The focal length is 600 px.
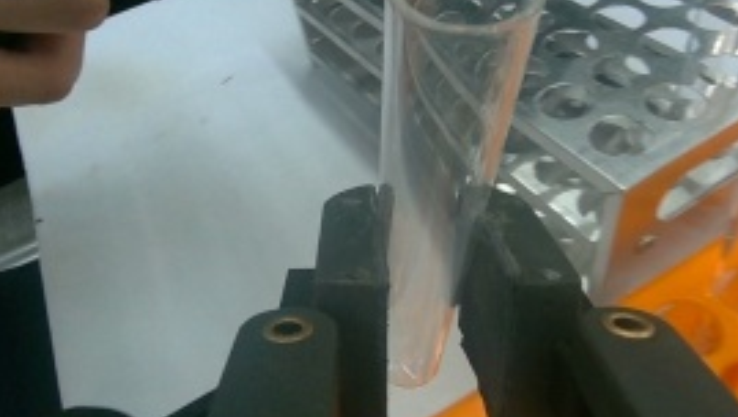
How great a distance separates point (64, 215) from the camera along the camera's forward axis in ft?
1.048

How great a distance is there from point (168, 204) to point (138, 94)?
0.116 metres

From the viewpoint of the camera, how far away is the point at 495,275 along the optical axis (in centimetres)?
8.4

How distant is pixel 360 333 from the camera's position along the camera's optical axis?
0.259ft

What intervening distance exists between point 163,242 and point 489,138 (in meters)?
0.246

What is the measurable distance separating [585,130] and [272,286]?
0.144 metres

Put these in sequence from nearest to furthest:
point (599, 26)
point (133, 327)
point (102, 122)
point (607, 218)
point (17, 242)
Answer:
1. point (607, 218)
2. point (599, 26)
3. point (133, 327)
4. point (102, 122)
5. point (17, 242)

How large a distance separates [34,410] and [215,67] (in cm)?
23.0

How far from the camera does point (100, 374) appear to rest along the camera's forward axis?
0.244 m

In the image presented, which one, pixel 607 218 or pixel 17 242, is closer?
pixel 607 218

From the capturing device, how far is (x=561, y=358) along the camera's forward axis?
0.077m

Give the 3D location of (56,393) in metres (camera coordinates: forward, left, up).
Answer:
(0.284, 0.152, -0.090)

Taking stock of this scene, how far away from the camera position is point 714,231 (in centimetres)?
22.0

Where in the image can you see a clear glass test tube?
(443, 149)

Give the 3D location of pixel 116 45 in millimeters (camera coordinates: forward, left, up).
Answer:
(442, 184, 118)

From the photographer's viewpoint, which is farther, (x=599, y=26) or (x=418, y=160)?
(x=599, y=26)

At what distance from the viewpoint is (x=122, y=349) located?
0.251 m

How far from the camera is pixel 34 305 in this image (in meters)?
0.333
